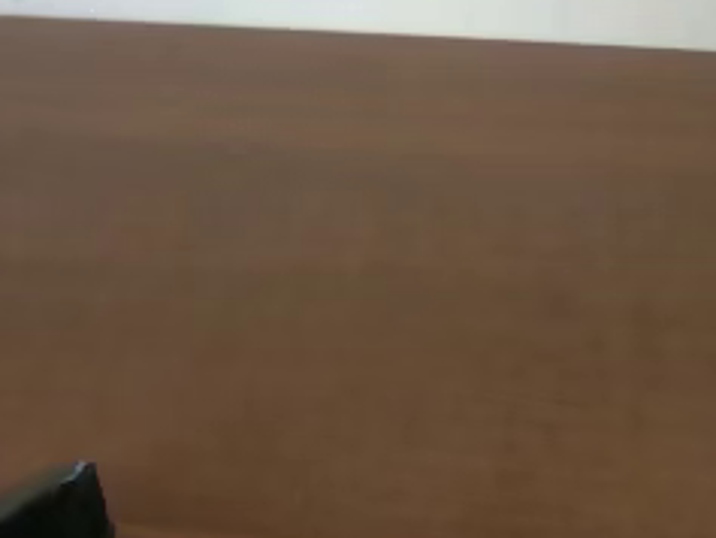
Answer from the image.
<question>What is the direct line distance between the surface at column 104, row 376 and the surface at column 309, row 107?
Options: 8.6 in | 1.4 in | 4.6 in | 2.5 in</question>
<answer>8.6 in</answer>
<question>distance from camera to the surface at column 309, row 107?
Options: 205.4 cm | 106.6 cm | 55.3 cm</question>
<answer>55.3 cm</answer>
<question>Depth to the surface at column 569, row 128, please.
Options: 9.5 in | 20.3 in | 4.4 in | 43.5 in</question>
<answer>20.3 in</answer>
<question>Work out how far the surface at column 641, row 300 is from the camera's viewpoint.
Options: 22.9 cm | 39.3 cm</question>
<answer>39.3 cm</answer>
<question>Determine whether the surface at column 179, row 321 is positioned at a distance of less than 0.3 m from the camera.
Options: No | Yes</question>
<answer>No</answer>
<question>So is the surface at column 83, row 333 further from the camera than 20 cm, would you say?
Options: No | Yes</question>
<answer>Yes</answer>
